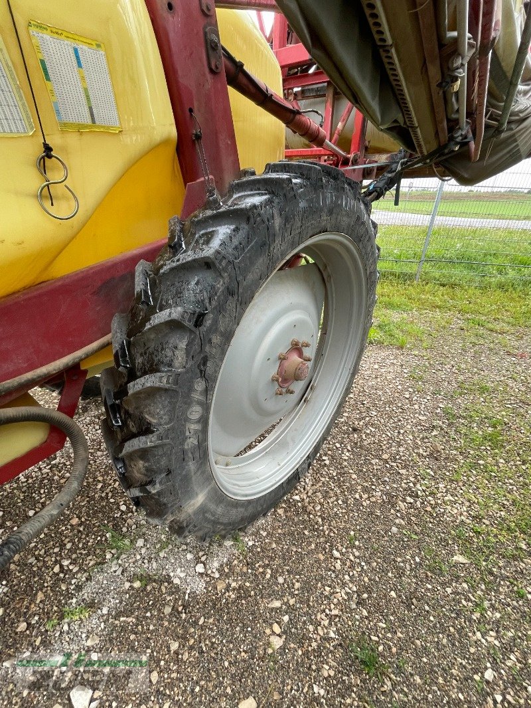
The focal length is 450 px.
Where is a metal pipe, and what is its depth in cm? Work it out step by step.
Pixel: (275, 104)
Endpoints: (223, 60), (346, 159)
Apparent size = sqrt((346 - 223)^2 + (159 - 60)^2) = 158 px
True size: about 83.9 cm
Depth = focal length * true size / apparent size = 450 * 83.9 / 158 = 239.0 cm
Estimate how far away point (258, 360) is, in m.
2.378
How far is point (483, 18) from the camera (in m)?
2.109
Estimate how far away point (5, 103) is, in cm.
136.4
